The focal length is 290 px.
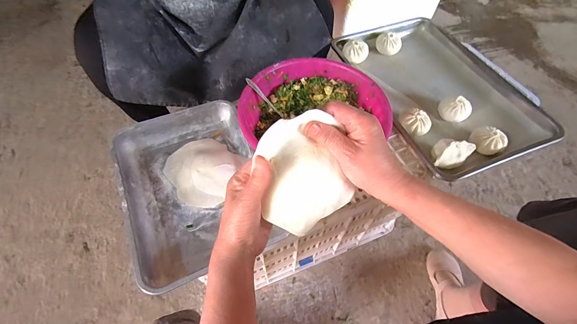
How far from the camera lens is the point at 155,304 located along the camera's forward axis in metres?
0.79

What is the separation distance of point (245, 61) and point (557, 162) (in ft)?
3.89

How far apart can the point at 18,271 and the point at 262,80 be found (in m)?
0.89

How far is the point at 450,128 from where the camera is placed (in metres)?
0.80

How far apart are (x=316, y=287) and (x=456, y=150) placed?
51.8 centimetres

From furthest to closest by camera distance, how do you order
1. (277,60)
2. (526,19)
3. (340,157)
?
1. (526,19)
2. (277,60)
3. (340,157)

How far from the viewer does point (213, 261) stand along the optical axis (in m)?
0.31

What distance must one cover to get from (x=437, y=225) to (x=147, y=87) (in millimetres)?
785

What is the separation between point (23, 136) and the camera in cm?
108.5

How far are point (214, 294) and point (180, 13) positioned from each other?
2.547ft

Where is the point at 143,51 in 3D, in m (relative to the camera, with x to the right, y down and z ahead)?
(-0.378, -0.289, 0.757)

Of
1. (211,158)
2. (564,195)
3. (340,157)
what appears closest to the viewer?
(340,157)

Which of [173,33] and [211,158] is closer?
[211,158]

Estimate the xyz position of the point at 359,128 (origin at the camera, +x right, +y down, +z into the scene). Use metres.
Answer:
(0.075, -0.035, 0.306)

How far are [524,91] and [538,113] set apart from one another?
0.18 meters

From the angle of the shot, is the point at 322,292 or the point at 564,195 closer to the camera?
the point at 322,292

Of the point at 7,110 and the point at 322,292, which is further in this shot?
the point at 7,110

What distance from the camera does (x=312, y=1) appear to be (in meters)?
0.80

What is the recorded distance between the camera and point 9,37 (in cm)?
145.5

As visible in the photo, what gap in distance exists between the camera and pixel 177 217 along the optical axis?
1.963 ft

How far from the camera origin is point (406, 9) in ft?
4.93

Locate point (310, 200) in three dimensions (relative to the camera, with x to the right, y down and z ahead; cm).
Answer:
(2.4, 4.4, 32.7)

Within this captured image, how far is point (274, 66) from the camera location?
71.3 cm
